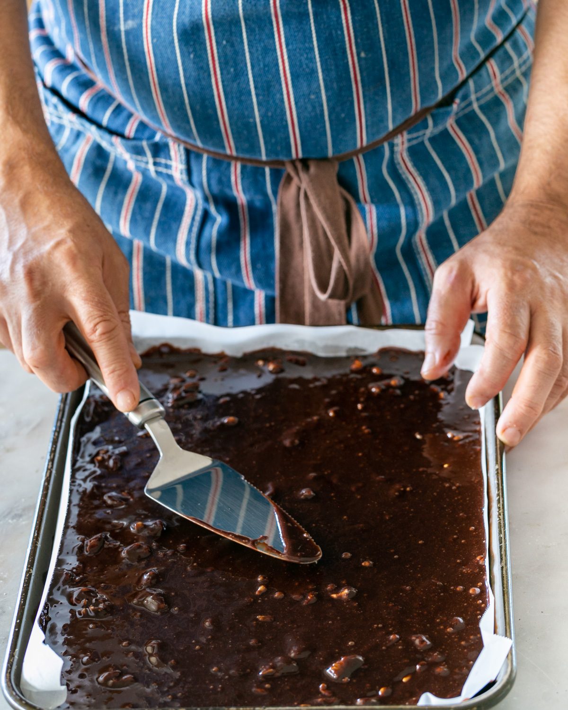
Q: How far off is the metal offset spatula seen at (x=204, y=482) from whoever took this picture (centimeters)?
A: The range from the camera to the metal offset spatula seen at (x=204, y=482) is 81.0 cm.
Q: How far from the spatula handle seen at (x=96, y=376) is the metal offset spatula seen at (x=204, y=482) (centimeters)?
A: Between the metal offset spatula seen at (x=204, y=482) and the spatula handle seen at (x=96, y=376), the distance is 10.3 cm.
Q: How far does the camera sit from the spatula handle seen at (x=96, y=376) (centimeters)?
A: In this image, the depth of the spatula handle seen at (x=96, y=376) is roughly 83.4 cm.
